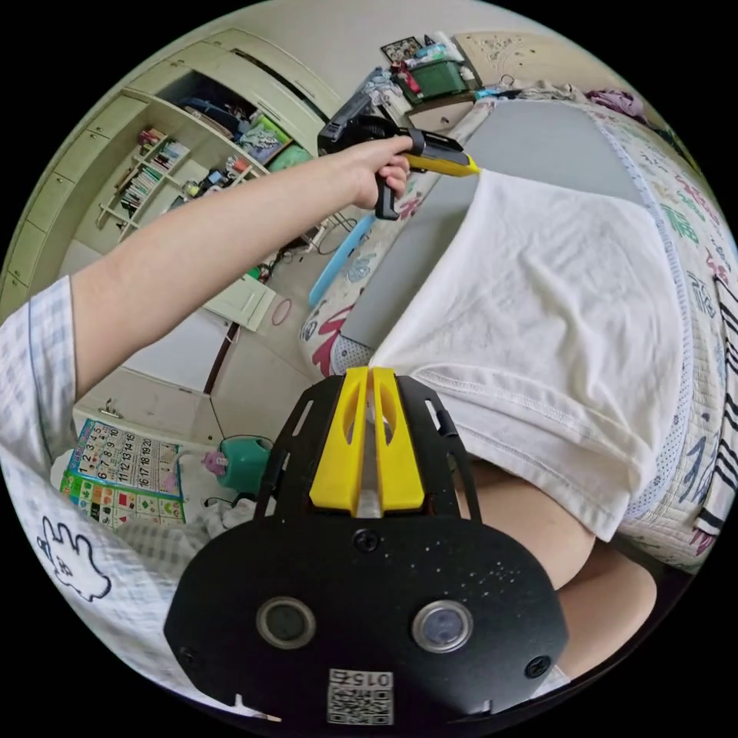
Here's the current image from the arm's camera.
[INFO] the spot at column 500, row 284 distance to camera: 19.2 centimetres.
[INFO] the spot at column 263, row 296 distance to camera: 167.5 centimetres.
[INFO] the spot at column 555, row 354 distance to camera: 15.1 centimetres.
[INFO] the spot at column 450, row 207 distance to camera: 28.7 centimetres.
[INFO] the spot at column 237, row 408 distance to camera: 157.6 centimetres.
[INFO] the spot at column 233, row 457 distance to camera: 93.3 centimetres.
